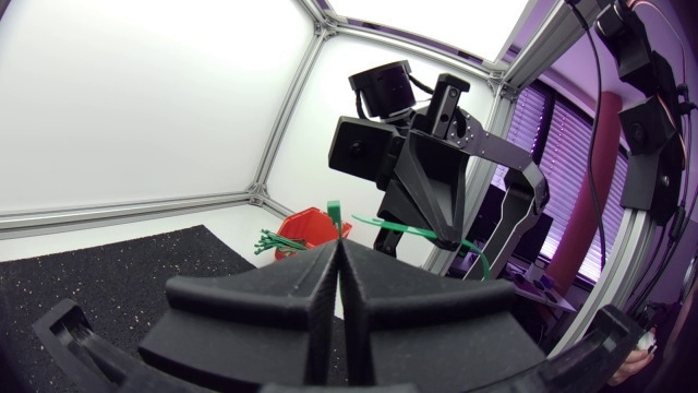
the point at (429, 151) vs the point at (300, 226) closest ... point at (429, 151)
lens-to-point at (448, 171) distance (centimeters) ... 15.8
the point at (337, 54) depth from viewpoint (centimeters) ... 87.2
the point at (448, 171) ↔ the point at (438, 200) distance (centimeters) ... 3.3
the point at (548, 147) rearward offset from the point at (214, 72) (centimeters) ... 137.0
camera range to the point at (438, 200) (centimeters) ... 13.6
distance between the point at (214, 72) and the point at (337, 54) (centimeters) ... 49.0
